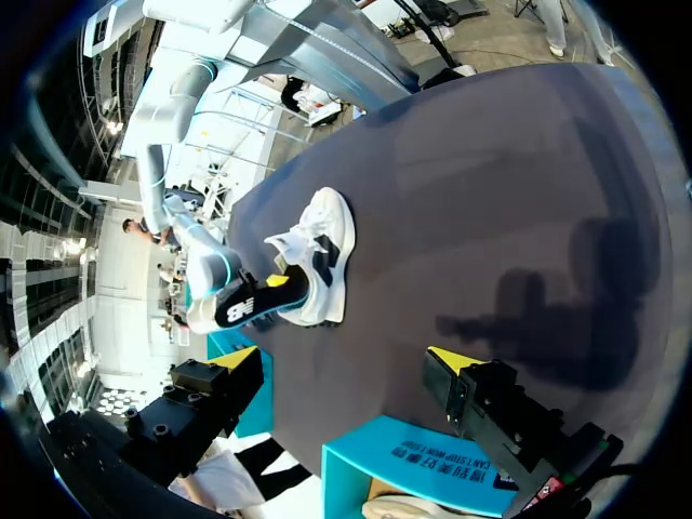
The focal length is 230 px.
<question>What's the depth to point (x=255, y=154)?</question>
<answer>Somewhere near 292.9 centimetres.</answer>
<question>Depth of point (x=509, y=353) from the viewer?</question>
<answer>Depth: 22.7 centimetres.</answer>
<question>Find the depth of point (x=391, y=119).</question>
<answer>About 41.9 centimetres from the camera.</answer>
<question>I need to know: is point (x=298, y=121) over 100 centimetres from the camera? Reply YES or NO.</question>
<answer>YES</answer>
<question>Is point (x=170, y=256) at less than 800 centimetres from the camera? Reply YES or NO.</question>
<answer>YES</answer>
